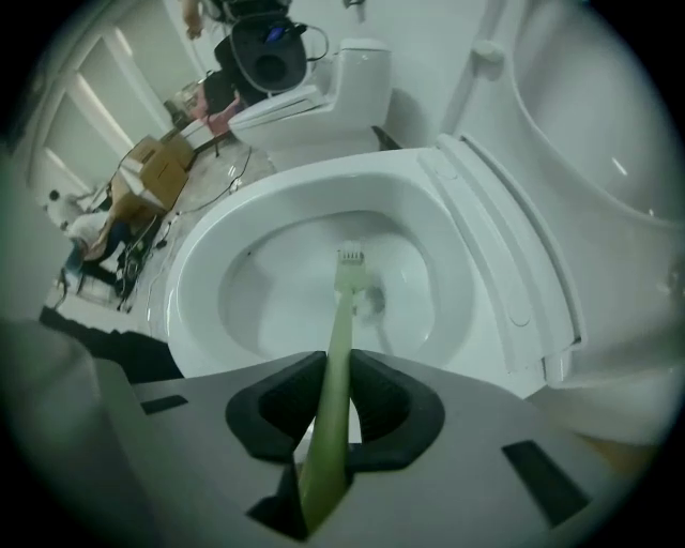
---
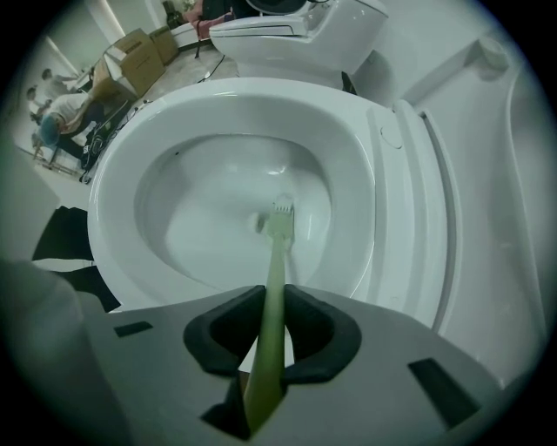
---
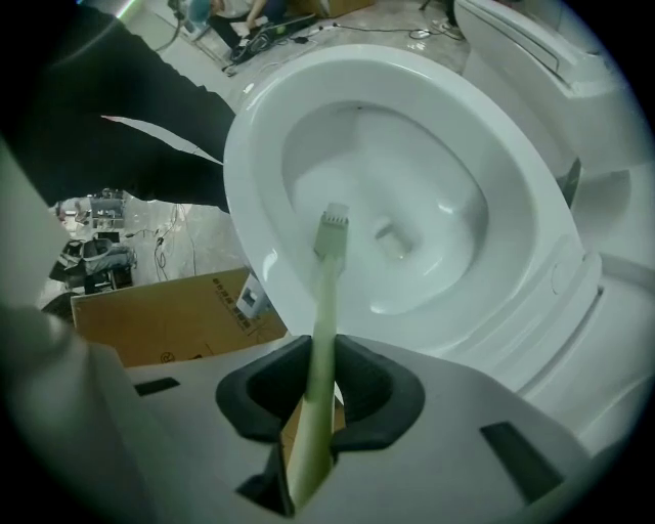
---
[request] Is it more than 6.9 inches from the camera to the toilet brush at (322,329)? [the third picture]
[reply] no
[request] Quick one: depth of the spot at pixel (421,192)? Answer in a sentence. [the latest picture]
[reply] The estimated depth of the spot at pixel (421,192) from the camera is 10.6 inches.
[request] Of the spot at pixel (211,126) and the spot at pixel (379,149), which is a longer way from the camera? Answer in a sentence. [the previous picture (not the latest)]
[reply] Checking the spot at pixel (211,126) against the spot at pixel (379,149), the farther from the camera turns out to be the spot at pixel (211,126).
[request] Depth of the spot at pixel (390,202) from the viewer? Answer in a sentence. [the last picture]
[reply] The estimated depth of the spot at pixel (390,202) from the camera is 13.0 inches.
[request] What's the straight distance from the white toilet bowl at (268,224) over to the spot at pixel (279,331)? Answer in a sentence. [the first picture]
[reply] The 3D distance between the white toilet bowl at (268,224) and the spot at pixel (279,331) comes to 8.3 inches.
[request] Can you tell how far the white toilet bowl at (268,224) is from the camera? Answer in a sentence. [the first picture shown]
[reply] Measured from the camera, the white toilet bowl at (268,224) is 10.3 inches away.
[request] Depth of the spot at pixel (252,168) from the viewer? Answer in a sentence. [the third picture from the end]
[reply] Relative to the camera, the spot at pixel (252,168) sits at a depth of 39.9 inches.
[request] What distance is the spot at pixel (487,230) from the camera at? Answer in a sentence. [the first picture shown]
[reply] The distance between the lens and the spot at pixel (487,230) is 5.7 inches.
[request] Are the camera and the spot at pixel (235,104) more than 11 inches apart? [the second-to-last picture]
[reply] no
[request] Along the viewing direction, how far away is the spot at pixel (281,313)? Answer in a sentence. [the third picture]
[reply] The spot at pixel (281,313) appears at a camera distance of 6.1 inches.
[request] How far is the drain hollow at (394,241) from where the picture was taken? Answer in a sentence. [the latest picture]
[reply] Relative to the camera, the drain hollow at (394,241) sits at a depth of 15.2 inches.
